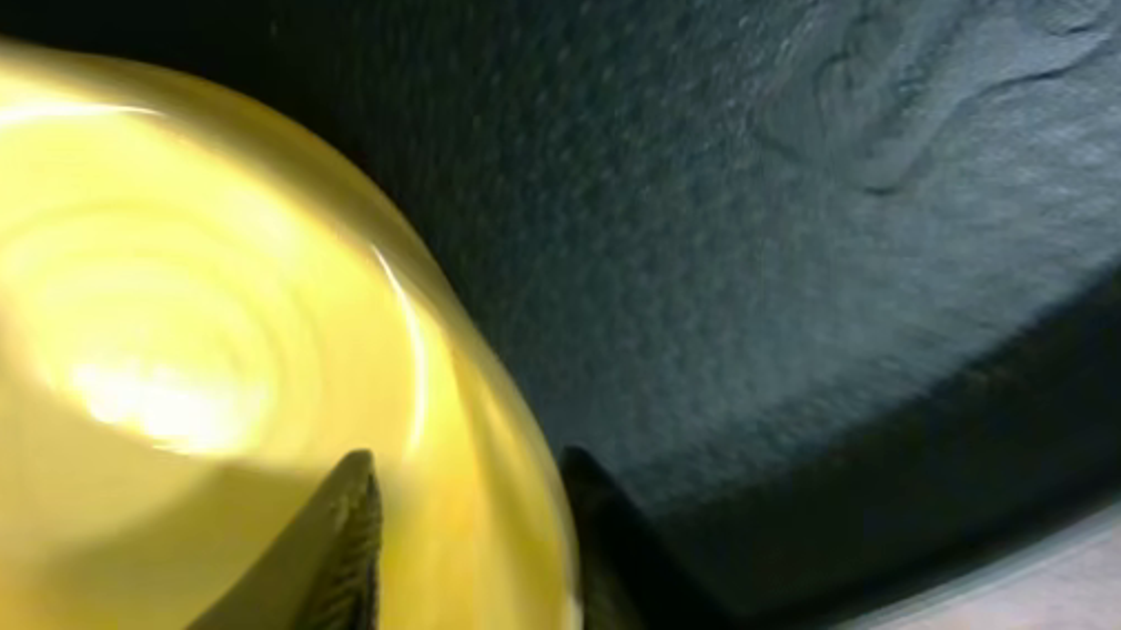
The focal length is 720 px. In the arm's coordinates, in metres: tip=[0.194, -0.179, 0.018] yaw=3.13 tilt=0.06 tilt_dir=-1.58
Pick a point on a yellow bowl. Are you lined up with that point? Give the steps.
Yellow bowl: at (109, 307)
Where the gripper would land: (468, 431)
Offset right in the picture ≈ -0.053 m
Offset up in the picture ≈ 0.016 m
Picture right, in the arm's axes = (cos(yaw), sin(yaw)) = (cos(3.13), sin(3.13)) = (-1.000, 0.012)
Picture up, in the arm's axes = (-sin(yaw), cos(yaw)) = (-0.012, -1.000)
Move = offset right * picture right + offset up * picture up = -0.053 * (-1.000, 0.012) + 0.016 * (-0.012, -1.000) = (0.053, -0.017) m
Goal = tip + move = (0.194, -0.179) + (0.053, -0.017) = (0.247, -0.196) m
Length of the move = sqrt(0.053^2 + (-0.017)^2) = 0.056 m
Lined up (within 0.02 m)? 0.056 >= 0.02, so no
